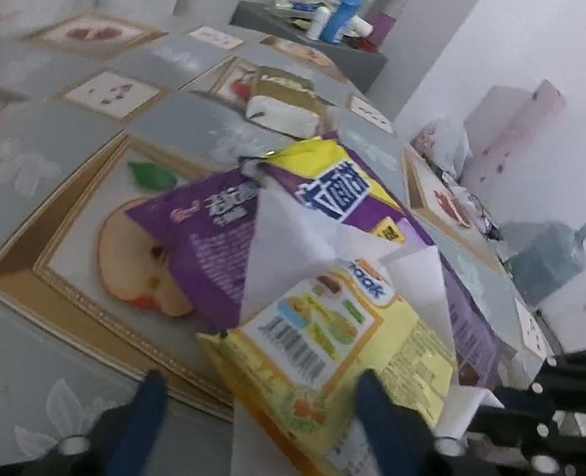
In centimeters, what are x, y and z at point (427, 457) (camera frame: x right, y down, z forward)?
(3.4, 5.1, 6.8)

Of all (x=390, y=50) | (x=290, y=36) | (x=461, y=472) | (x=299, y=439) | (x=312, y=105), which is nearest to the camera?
(x=461, y=472)

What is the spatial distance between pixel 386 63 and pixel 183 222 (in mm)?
1505

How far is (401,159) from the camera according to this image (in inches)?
14.18

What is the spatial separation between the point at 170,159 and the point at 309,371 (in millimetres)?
152

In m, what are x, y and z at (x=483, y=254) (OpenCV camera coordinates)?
(0.193, 0.010, 0.319)

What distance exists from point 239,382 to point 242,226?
0.07 m

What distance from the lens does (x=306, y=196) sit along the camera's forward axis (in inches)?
7.14

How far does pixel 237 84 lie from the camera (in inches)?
12.27

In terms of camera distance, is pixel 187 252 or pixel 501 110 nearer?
pixel 187 252

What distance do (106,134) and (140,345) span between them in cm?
14.3

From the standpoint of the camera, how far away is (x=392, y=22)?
3.683ft

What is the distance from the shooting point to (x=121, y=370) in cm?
11.6

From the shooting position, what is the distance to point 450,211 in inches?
13.34

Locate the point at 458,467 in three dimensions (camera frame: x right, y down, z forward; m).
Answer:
(0.040, 0.050, 0.062)

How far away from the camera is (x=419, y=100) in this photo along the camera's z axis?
1.37 metres

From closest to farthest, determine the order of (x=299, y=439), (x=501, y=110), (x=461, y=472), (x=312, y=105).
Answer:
(x=461, y=472)
(x=299, y=439)
(x=312, y=105)
(x=501, y=110)

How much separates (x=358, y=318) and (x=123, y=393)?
9.8cm

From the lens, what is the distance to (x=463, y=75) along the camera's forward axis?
52.58 inches

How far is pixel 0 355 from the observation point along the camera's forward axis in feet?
0.31

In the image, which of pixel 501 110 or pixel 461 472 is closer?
pixel 461 472

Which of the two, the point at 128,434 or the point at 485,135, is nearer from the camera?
the point at 128,434

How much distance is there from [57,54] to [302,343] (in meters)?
0.33
